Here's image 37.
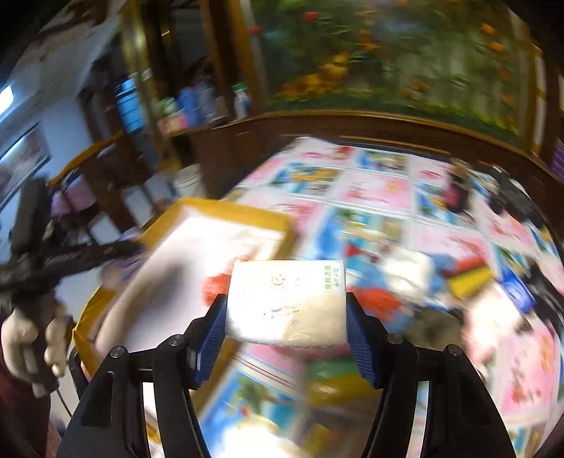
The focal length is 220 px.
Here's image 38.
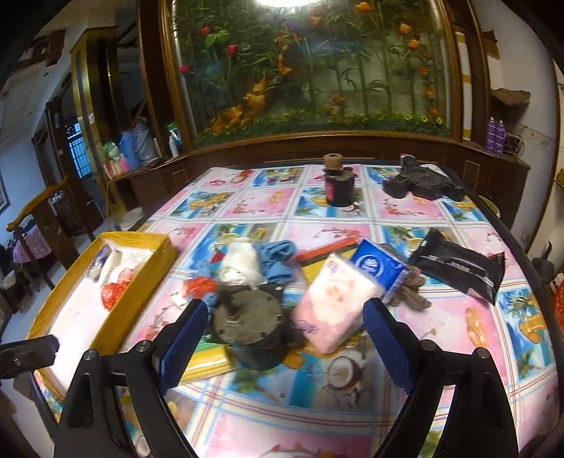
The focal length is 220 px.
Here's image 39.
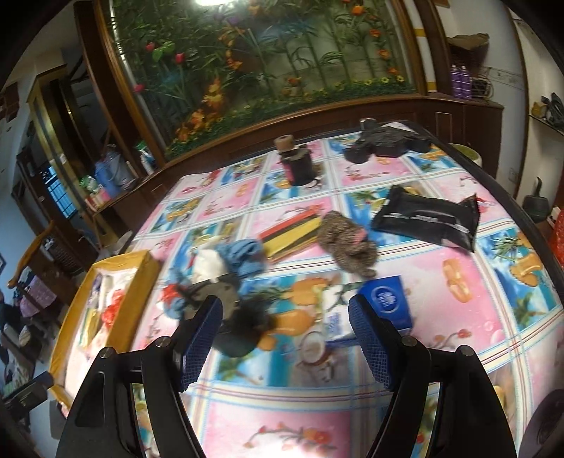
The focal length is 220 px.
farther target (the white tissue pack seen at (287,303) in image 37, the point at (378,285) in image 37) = the point at (378,285) in image 37
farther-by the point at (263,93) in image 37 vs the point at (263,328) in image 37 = 110.8 cm
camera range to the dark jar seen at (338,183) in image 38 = 35.5 cm
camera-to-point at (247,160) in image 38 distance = 129.9 cm
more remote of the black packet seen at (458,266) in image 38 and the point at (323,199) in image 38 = the point at (323,199) in image 38
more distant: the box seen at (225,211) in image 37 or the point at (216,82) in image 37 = the point at (216,82) in image 37
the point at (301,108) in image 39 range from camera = 107.4 cm
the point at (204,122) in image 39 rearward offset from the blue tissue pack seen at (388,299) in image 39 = 98.4 cm
